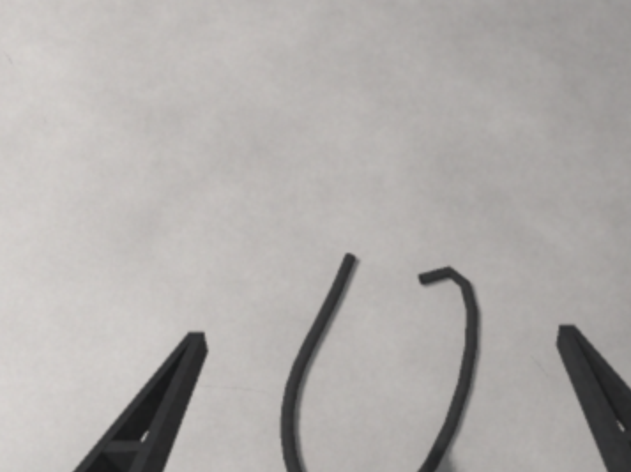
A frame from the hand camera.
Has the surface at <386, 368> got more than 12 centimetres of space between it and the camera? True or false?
True.
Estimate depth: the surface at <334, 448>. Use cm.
21.9 centimetres.
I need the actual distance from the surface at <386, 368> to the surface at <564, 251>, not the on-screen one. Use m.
0.112 metres.
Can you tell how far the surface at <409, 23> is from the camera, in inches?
12.6 inches.
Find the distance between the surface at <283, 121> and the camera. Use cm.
28.1 centimetres.
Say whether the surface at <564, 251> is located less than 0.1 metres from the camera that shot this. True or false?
False.
